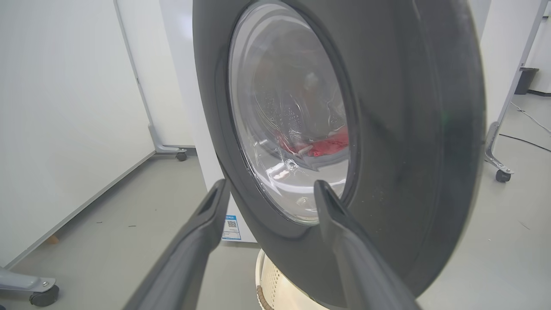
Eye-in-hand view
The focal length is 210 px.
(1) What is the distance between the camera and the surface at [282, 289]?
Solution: approx. 548 millimetres
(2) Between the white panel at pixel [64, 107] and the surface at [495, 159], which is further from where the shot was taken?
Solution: the surface at [495, 159]
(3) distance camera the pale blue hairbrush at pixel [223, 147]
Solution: not in view
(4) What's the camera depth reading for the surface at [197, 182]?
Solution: approx. 1075 millimetres
